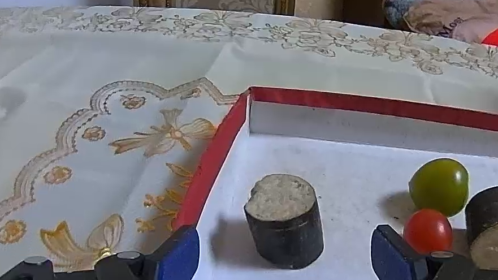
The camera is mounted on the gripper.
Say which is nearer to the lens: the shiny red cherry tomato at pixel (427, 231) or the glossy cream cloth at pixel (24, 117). The shiny red cherry tomato.
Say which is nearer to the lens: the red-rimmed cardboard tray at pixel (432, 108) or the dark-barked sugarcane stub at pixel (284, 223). The dark-barked sugarcane stub.
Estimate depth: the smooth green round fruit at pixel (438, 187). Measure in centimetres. 22.2 cm.
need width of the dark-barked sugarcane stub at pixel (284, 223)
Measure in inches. 1.3 in.
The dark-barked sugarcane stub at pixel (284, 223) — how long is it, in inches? 1.8 in.
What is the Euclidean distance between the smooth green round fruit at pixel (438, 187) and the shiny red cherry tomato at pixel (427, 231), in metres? 0.034 m.
